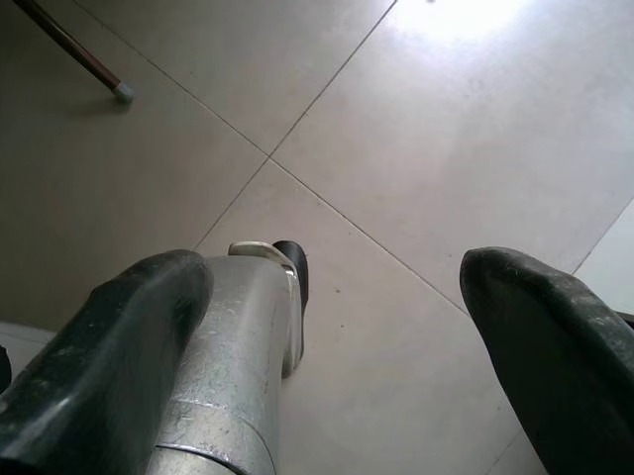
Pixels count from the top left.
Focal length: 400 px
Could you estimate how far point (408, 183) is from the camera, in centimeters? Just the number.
62.4
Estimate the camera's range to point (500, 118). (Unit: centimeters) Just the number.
63.0
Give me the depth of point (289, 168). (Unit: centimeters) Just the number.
63.2
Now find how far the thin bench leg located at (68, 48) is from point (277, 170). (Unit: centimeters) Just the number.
33.6
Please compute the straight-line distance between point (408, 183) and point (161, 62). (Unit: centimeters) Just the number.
43.9
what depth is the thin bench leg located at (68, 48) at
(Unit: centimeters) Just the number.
56.3
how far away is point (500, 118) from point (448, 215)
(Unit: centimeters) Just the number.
17.5
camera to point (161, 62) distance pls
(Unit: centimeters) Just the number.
64.6
